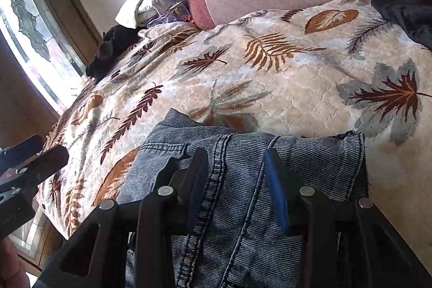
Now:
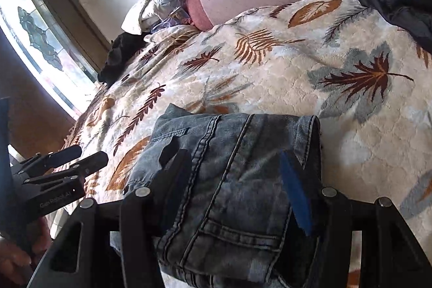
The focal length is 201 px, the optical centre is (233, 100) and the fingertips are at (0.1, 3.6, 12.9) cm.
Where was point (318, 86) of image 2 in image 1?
[349, 102]
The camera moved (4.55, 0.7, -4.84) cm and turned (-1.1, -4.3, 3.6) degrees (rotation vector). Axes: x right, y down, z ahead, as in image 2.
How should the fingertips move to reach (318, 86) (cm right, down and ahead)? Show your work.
Same point in image 1: (349, 102)
Lens distortion: too large to triangulate
Estimated depth ≈ 26.0 cm
Right of the camera ≈ 11.7 cm
Down from the camera ≈ -1.9 cm
Offset = (right, down, depth) − fingertips = (11.7, -1.9, 26.0) − (0.1, 3.6, 12.9) = (11.6, -5.5, 13.1) cm
If I closed now, would that point be between the fingertips? no
